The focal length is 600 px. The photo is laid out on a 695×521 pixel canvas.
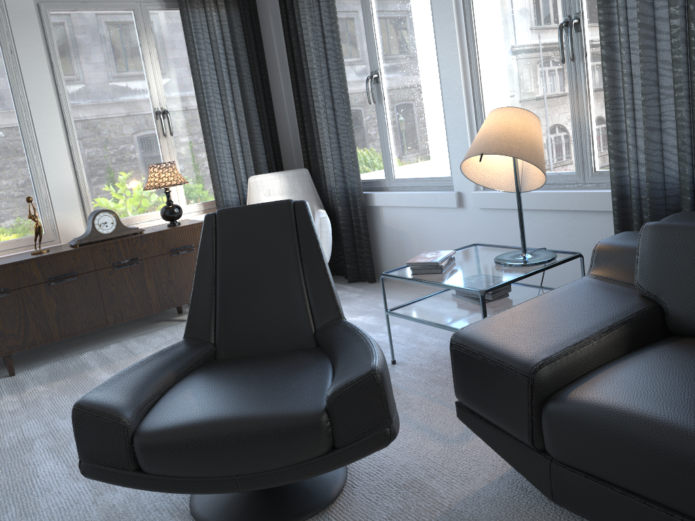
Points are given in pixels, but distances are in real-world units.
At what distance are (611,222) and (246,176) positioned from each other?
101 inches

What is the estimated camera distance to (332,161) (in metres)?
4.07

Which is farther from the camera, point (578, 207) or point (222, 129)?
point (222, 129)

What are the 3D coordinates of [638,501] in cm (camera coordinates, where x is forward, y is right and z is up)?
(128, 62, -56)

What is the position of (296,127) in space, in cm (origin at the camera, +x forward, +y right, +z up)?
(464, -39, 84)

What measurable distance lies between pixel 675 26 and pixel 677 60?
4.7 inches

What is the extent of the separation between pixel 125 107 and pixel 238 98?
0.76 meters

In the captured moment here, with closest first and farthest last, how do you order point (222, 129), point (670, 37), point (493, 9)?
point (670, 37), point (493, 9), point (222, 129)

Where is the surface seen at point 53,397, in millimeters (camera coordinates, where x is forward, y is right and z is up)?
(2828, -1380, -756)

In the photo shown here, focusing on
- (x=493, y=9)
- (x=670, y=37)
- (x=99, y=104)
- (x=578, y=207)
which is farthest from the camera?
(x=99, y=104)

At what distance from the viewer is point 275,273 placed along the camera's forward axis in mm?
2032

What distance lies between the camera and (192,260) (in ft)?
12.2

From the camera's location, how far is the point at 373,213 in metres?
4.05

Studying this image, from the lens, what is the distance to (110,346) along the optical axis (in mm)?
3500

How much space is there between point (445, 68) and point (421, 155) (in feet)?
1.90

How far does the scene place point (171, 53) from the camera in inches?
161

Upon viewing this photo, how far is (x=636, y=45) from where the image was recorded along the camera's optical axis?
2272mm

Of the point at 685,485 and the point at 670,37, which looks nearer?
the point at 685,485

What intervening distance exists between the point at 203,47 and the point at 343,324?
2.81 m

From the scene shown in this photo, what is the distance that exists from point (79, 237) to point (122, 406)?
7.34ft

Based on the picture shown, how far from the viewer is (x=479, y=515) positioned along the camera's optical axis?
5.07 feet

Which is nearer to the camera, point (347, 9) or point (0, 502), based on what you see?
point (0, 502)

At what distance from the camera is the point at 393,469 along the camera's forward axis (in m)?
1.81
